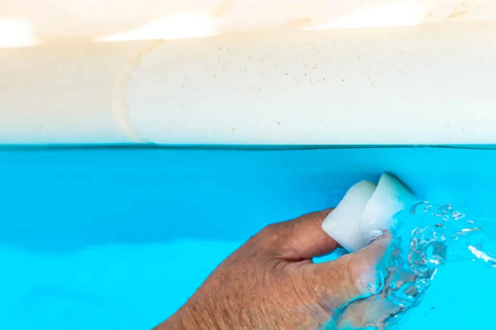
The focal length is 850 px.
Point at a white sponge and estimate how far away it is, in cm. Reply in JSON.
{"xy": [367, 211], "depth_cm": 70.6}
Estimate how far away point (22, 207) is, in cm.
91.3
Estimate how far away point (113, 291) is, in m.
0.93
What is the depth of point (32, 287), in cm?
94.7
